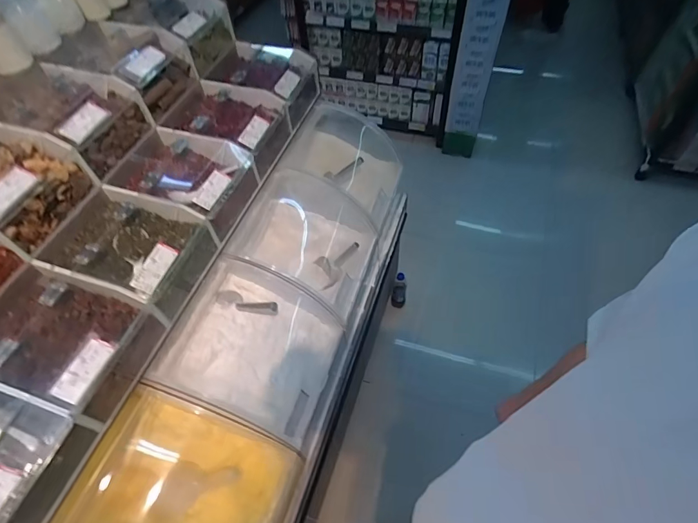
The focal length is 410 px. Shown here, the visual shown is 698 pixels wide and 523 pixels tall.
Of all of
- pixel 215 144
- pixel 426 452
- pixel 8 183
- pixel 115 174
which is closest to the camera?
pixel 8 183

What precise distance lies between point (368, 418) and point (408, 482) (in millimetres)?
289

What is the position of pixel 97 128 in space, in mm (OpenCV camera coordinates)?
(-489, -259, 789)

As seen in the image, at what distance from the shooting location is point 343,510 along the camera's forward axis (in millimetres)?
1467

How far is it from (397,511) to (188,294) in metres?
1.233

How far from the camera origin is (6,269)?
27.60 inches

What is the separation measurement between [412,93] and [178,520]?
2167 mm

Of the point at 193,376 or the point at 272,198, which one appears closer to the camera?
the point at 193,376

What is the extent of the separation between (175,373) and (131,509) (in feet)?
1.056

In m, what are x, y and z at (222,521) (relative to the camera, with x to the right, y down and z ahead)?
(-0.260, 0.536, 0.835)

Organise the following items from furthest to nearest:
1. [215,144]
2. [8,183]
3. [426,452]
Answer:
[426,452]
[215,144]
[8,183]

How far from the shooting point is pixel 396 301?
195.6 centimetres

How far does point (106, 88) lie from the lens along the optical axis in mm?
882

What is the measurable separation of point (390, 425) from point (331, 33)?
2.012 metres

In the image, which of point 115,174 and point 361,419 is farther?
point 361,419

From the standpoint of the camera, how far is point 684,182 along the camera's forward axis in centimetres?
209.9

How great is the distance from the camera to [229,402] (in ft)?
2.802

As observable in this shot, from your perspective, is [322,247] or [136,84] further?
[322,247]

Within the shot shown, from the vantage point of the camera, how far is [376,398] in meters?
1.833

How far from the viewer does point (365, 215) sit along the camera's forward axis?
1.123 m

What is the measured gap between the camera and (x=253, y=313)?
0.921 metres

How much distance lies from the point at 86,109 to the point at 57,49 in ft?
0.834

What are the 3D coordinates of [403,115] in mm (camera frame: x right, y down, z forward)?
(320, -852, 2364)
